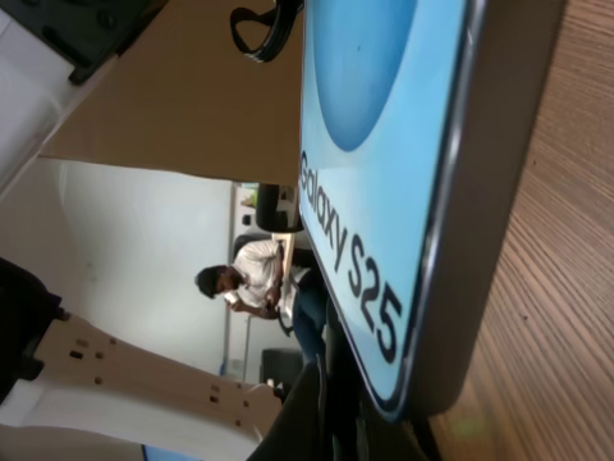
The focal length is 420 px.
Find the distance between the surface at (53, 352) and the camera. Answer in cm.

Approximately 28.6 centimetres.

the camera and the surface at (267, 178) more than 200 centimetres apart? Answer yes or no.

No.

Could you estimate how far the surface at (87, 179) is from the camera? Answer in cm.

Approximately 251.8 centimetres.

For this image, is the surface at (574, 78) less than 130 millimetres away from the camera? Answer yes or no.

No.

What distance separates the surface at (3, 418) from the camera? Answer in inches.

Approximately 10.8 inches.

